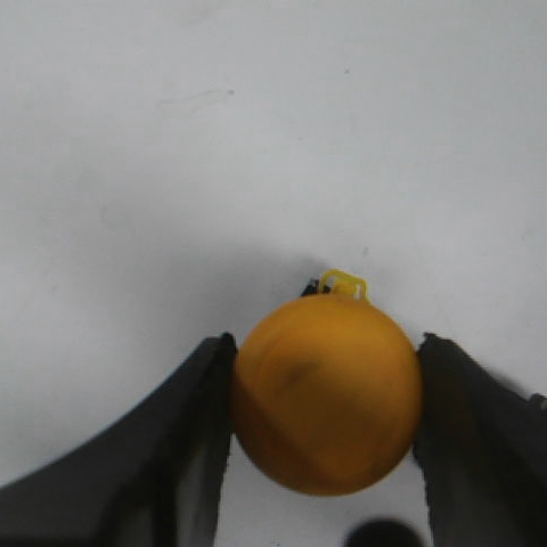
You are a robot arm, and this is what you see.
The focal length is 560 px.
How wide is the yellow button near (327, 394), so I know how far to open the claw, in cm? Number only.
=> 4
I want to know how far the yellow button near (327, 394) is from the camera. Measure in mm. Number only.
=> 110
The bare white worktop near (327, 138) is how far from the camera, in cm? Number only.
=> 19
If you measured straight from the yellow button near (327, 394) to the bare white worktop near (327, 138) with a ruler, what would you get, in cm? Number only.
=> 10
